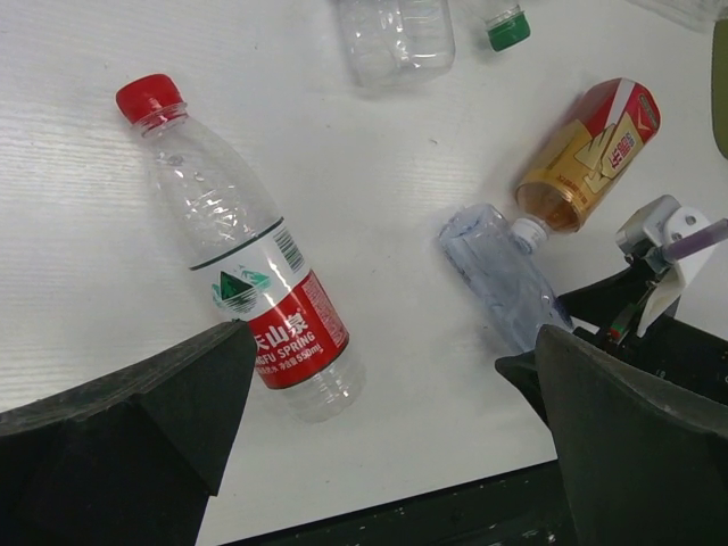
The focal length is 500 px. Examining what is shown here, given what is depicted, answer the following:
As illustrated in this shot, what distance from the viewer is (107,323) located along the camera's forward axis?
31.5cm

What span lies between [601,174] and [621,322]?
154 millimetres

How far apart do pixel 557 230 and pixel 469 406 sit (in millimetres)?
178

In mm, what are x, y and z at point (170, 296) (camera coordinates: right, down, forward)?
(-124, 15, 329)

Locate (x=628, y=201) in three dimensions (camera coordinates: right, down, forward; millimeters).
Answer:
(288, -78, 513)

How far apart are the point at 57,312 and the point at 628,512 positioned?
317 millimetres

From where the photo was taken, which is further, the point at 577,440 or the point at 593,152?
the point at 593,152

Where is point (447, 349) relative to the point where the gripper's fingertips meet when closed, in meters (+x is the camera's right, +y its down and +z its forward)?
(0.065, 0.049, 0.276)

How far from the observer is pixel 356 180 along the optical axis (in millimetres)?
377

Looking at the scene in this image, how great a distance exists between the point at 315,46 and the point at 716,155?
0.525 metres

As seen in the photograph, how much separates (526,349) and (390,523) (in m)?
0.188

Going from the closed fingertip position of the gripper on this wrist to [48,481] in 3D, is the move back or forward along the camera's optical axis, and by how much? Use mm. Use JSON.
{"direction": "back", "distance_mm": 77}

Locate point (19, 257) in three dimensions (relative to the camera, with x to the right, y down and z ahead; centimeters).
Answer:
(-19.3, -0.9, 29.5)

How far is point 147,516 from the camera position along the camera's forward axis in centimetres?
9.6

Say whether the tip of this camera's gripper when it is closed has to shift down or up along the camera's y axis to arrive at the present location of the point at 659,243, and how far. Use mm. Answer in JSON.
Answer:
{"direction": "up", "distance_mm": 35}

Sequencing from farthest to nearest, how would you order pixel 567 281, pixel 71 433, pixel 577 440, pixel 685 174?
pixel 685 174 > pixel 567 281 > pixel 577 440 > pixel 71 433

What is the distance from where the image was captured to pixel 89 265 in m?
0.309

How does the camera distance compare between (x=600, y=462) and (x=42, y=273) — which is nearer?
(x=600, y=462)

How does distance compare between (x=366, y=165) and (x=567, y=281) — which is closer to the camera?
(x=366, y=165)

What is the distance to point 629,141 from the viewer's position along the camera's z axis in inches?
16.10

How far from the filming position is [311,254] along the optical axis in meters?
0.367

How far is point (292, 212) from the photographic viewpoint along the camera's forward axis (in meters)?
0.359

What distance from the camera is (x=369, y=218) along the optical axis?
0.384 meters

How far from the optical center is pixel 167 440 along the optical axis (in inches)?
4.08

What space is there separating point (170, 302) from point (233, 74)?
15.5 cm

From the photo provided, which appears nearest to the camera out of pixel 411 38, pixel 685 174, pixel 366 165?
pixel 411 38

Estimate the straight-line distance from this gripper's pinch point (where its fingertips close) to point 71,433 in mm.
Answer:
90
